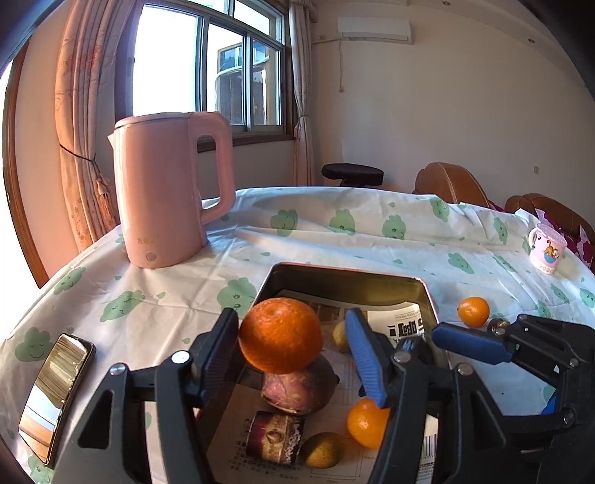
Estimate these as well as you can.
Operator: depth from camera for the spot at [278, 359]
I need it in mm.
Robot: About 103 mm.
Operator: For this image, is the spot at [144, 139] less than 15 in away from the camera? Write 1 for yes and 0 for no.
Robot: 1
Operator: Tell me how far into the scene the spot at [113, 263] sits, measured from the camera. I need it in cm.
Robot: About 27.8 cm.
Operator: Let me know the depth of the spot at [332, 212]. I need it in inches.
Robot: About 14.9 in.
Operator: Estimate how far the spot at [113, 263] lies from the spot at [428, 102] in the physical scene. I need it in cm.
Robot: About 272.5 cm.
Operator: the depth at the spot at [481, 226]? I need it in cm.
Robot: About 34.5 cm.
